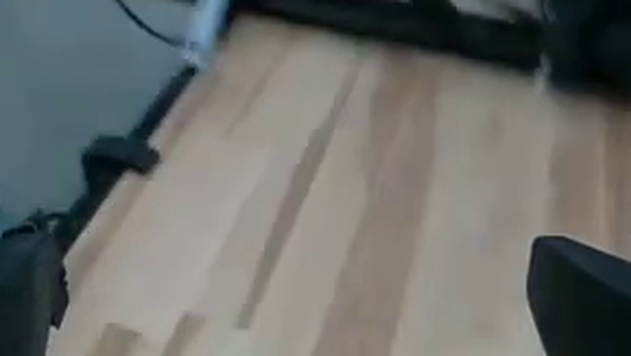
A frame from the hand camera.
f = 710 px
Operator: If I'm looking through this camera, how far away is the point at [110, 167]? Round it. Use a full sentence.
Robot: The point at [110, 167] has a depth from the camera of 55 centimeters.
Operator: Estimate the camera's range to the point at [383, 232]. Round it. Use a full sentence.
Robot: From where the picture was taken, the point at [383, 232] is about 53 centimeters away.
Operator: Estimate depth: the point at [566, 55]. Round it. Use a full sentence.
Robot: Measured from the camera, the point at [566, 55] is 68 centimeters away.
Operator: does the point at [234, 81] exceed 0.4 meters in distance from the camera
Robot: yes
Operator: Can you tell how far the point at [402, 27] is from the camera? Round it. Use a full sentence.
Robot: The point at [402, 27] has a depth from the camera of 71 centimeters.
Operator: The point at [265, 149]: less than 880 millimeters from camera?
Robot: yes
